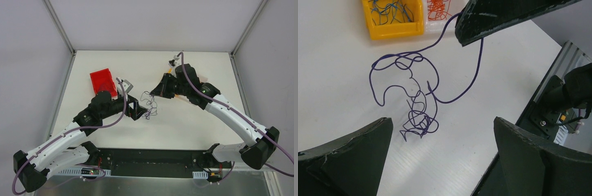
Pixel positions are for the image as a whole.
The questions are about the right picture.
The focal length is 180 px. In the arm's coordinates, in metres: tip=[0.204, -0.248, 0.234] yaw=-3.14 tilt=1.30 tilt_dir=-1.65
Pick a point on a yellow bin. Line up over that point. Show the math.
Yellow bin: pixel (391, 30)
Where the gripper would land: (410, 152)
Offset right in the image ≈ -0.068 m
Offset up in the image ≈ 0.247 m
Image right, in the arm's axes = (cos(yaw), sin(yaw)) = (cos(-3.14), sin(-3.14)) = (-1.000, -0.002)
Image up, in the arm's axes = (-sin(yaw), cos(yaw)) = (0.002, -1.000)
Move = offset right × image right + offset up × image up = -0.068 × (-1.000, -0.002) + 0.247 × (0.002, -1.000) = (0.068, -0.247) m
Goal = tip + move = (0.204, -0.248) + (0.068, -0.247) = (0.272, -0.495) m
Length of the move = √(0.068² + (-0.247)²) = 0.256 m
Already lined up (within 0.02 m)? 0.256 ≥ 0.02, so no
